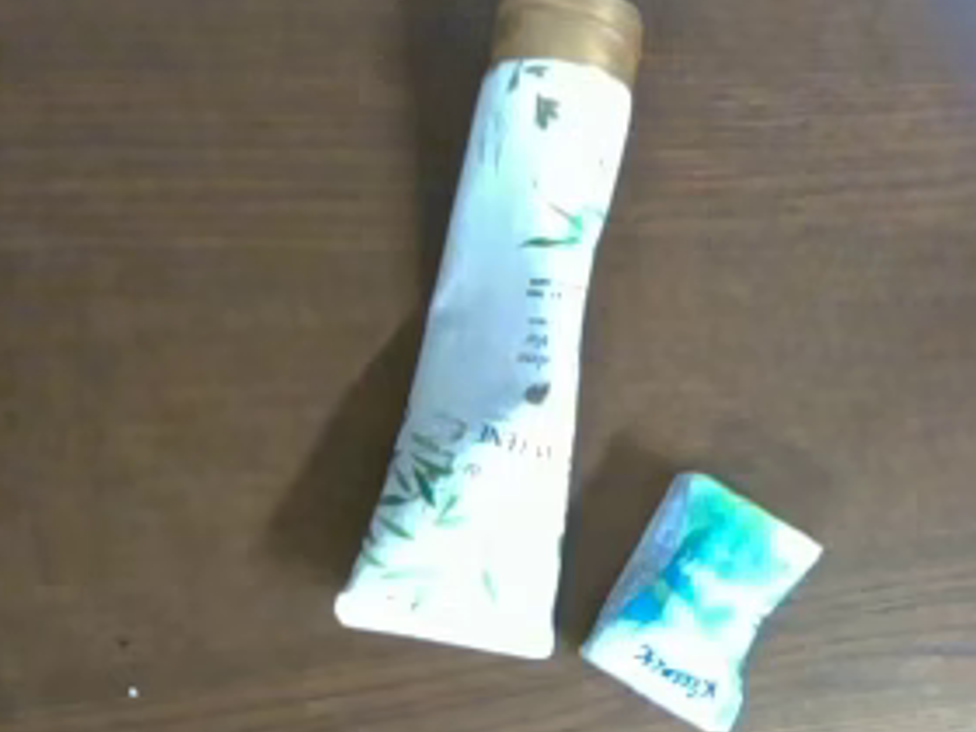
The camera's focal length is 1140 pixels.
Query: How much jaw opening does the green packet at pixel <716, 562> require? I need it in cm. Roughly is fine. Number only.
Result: 5
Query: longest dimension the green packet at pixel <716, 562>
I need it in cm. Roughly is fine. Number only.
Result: 7
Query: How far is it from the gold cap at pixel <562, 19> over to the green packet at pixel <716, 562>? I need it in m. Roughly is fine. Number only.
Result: 0.18
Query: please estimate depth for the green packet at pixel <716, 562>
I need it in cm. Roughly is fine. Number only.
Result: 36
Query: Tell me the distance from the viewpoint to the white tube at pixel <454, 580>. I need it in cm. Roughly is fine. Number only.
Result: 35
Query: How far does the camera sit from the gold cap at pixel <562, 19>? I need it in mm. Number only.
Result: 349
